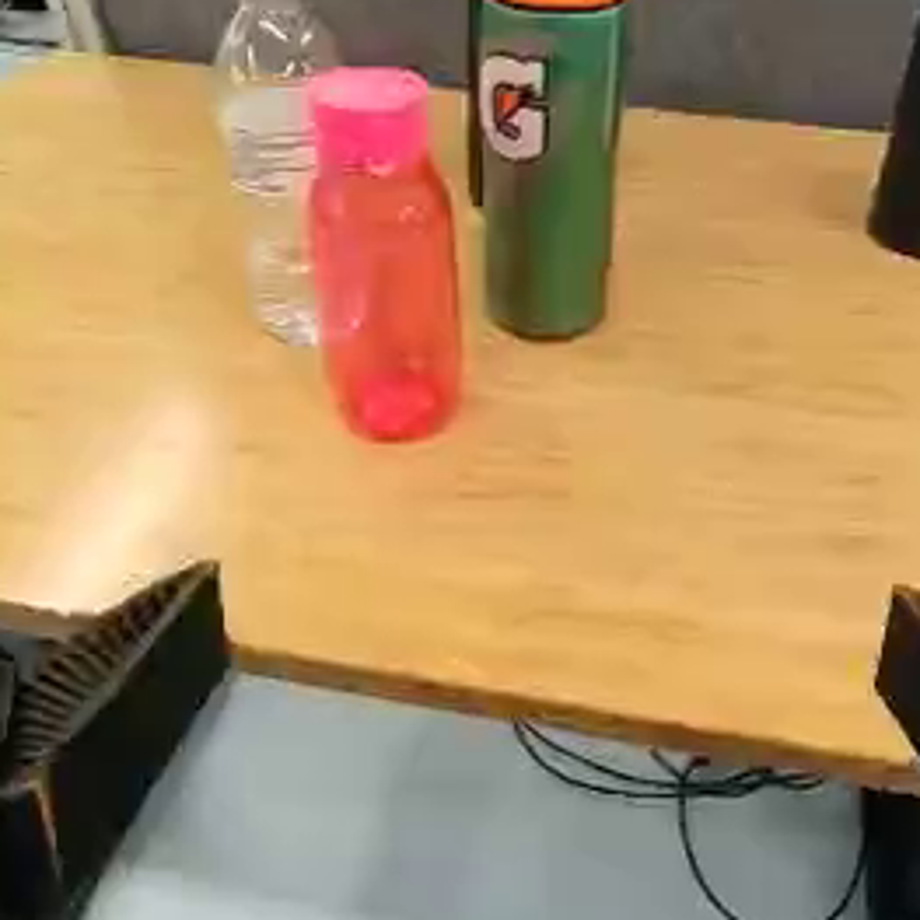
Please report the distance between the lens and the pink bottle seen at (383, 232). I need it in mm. Looks like 350 millimetres.
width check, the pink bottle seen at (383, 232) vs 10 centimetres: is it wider Nope.
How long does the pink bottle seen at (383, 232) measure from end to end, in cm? I'd put the pink bottle seen at (383, 232) at 17.2 centimetres.
